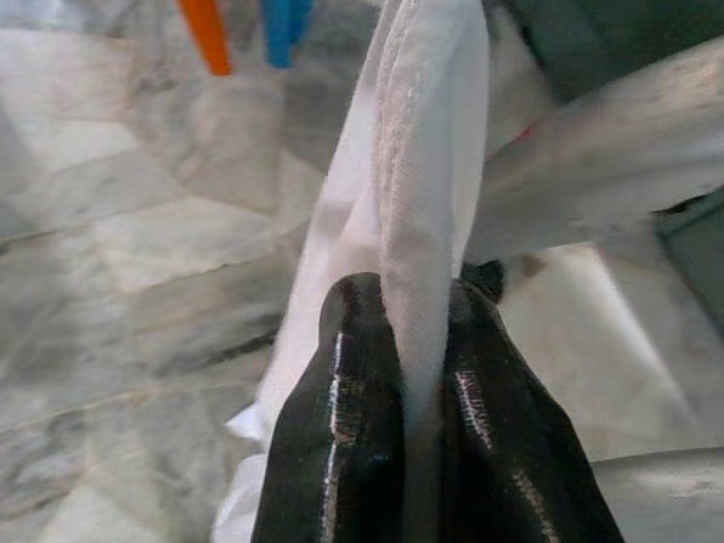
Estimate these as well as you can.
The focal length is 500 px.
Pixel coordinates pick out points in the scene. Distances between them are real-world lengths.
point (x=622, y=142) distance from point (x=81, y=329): 31.1 in
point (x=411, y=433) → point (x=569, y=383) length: 33.9 in
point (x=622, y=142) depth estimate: 11.4 in
